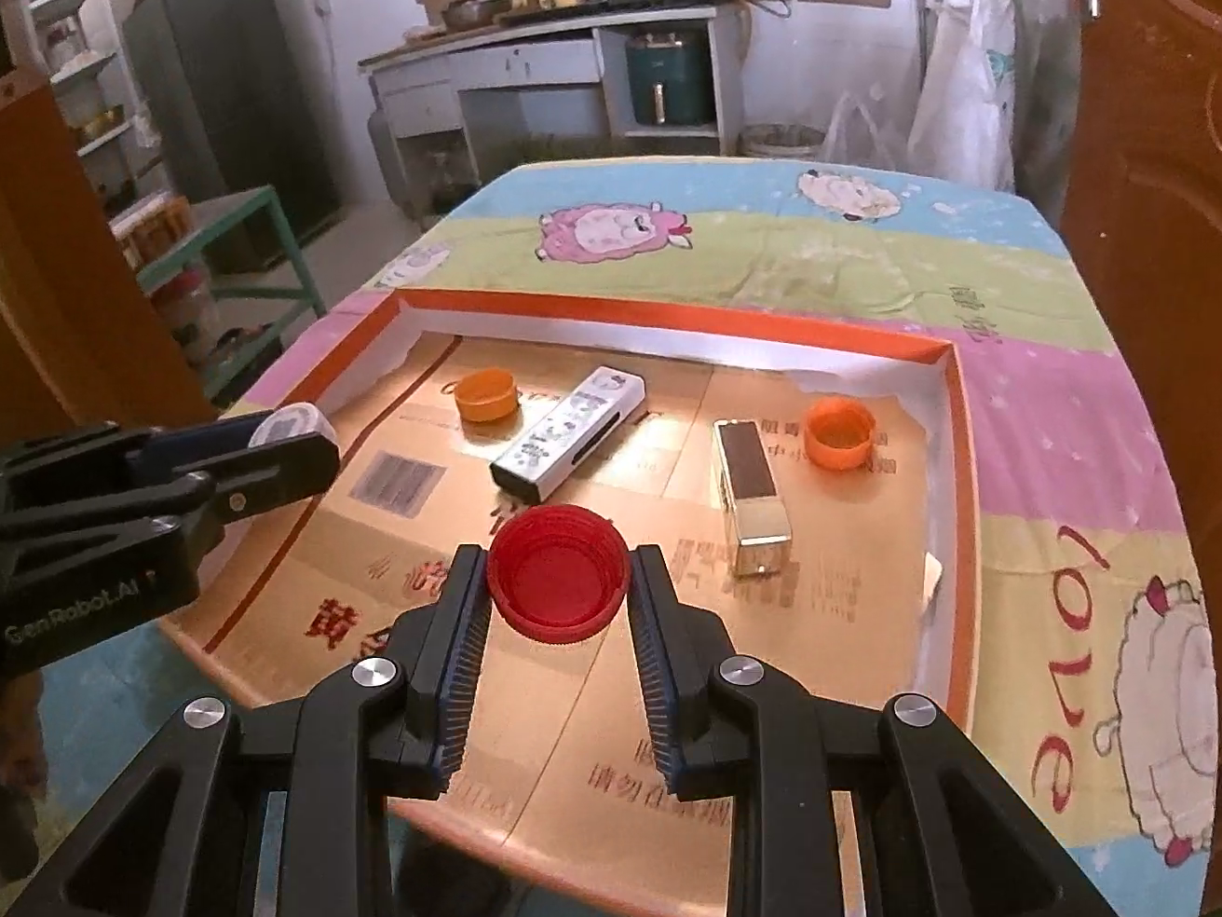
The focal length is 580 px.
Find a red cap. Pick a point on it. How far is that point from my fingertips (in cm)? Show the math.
Where the fingertips would meet: pixel (568, 571), depth ~ 12.9 cm
Red cap: pixel (557, 583), depth ~ 11.7 cm
Ahead = object depth - fingertip depth = 11.7 - 12.9 = -1.2 cm
Right of the fingertips ~ -0.2 cm
Down from the fingertips ~ -0.1 cm
Distance = sqrt(ahead**2 + right**2 + down**2) = sqrt((-1.2)**2 + (-0.2)**2 + (-0.1)**2) = 1.2 cm
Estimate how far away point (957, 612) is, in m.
0.14
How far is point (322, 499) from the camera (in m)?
0.25
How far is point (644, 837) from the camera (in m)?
0.13
